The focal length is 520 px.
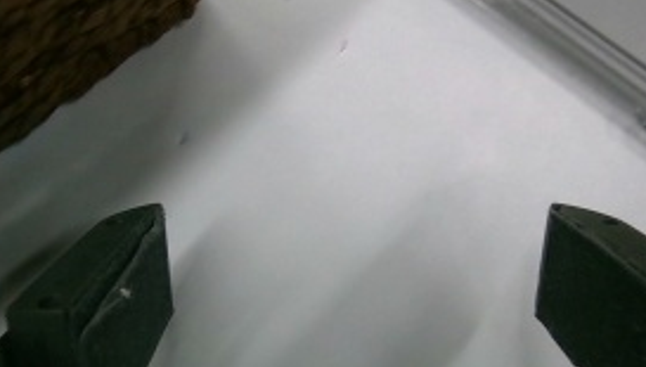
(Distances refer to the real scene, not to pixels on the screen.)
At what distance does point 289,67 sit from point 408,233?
5.2cm

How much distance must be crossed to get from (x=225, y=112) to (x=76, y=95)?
3.5 cm

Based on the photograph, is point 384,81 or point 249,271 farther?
point 384,81

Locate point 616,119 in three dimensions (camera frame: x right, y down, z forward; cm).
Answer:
(7.8, -1.7, 13.9)

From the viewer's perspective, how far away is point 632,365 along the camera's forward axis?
71mm

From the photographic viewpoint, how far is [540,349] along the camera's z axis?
0.113 metres

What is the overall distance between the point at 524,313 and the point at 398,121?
0.179 ft

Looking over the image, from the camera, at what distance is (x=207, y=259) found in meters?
0.112

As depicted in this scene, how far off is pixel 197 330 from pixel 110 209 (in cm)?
3.4

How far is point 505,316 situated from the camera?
0.115 m

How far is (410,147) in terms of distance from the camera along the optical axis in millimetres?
129

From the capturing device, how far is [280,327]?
0.355ft

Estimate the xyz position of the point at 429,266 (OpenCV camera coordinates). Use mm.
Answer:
(24, 19, 118)

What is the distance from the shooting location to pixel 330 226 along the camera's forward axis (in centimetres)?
11.9

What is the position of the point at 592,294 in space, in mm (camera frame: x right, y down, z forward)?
(41, 17, 79)

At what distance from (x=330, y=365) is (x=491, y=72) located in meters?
0.088

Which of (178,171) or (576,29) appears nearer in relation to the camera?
(178,171)

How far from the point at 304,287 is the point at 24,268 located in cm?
5.9

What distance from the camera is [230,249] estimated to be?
0.113 metres

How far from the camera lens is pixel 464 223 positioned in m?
0.123
